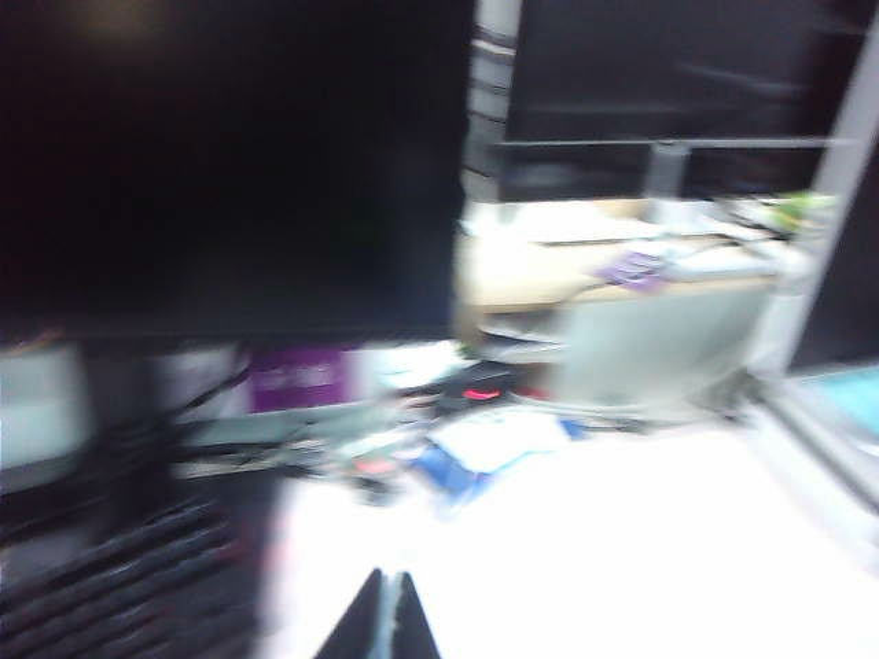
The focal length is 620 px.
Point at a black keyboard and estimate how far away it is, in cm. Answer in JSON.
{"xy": [144, 593], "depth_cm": 48.3}
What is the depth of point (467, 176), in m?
0.383
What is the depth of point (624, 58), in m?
0.723
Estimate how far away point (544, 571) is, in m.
0.575
